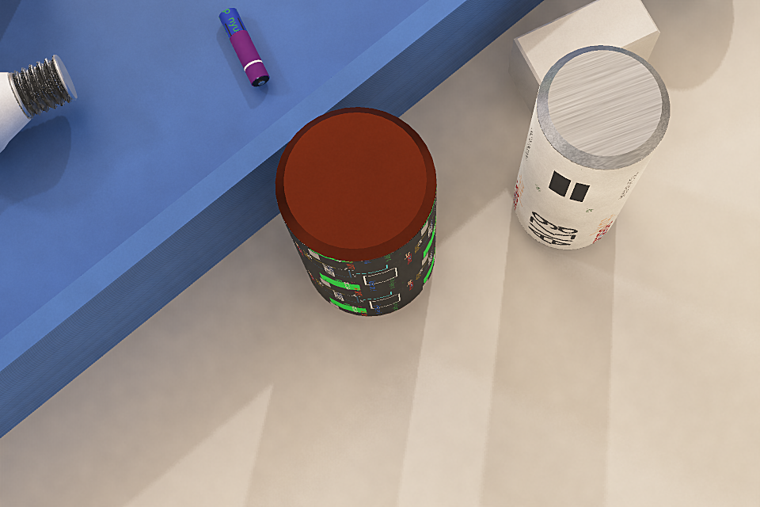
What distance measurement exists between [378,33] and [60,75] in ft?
0.55

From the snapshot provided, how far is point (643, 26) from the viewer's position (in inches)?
21.52

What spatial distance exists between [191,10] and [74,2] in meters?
0.07

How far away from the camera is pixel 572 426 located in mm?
542

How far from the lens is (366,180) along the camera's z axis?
1.473 feet

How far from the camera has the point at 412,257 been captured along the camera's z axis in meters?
0.48

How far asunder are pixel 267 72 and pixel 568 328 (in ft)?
0.67

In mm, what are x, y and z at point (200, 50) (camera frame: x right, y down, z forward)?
(-96, -109, 597)

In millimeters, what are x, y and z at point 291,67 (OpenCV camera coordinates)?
(-47, -99, 592)

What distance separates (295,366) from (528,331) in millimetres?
117

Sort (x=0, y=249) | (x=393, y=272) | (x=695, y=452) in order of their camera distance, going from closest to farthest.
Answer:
(x=393, y=272) → (x=695, y=452) → (x=0, y=249)

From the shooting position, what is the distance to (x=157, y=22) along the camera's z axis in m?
0.60

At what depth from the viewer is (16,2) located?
0.61 metres

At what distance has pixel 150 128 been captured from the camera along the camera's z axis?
1.925 ft

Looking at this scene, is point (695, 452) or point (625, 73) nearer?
point (625, 73)

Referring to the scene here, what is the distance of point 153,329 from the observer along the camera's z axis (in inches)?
22.15

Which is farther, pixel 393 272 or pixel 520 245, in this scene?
pixel 520 245

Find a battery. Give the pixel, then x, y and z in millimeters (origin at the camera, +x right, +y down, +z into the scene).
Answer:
[244, 47], at (-71, -109, 585)
